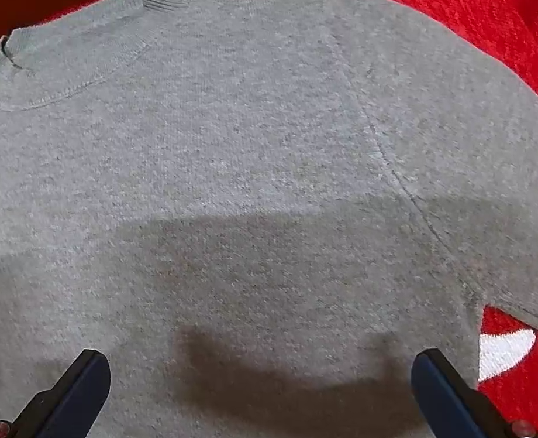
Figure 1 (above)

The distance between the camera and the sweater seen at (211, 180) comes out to 16 cm.
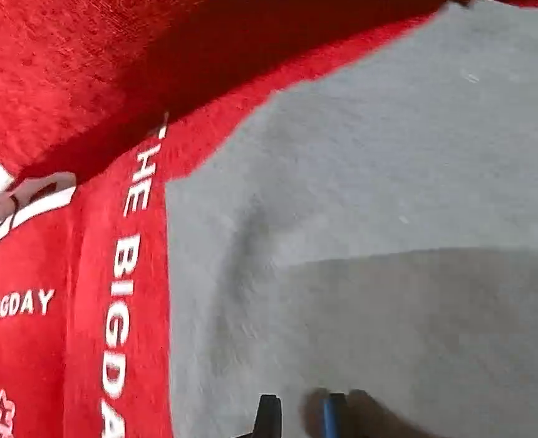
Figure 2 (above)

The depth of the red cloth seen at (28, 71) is 25 cm.
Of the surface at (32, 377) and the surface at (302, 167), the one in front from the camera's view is the surface at (302, 167).
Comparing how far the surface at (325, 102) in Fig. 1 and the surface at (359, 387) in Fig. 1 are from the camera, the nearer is the surface at (359, 387) in Fig. 1.
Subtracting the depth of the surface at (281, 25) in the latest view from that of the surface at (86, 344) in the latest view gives 8 cm.
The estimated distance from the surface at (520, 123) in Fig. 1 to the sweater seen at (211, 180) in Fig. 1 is 17 cm.
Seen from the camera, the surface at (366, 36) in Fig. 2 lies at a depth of 21 cm.
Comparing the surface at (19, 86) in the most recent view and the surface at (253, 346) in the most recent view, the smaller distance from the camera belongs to the surface at (253, 346) in the most recent view.
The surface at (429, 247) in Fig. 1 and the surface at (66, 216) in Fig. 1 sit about 18 cm from each other.
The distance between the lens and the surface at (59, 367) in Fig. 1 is 15 cm.
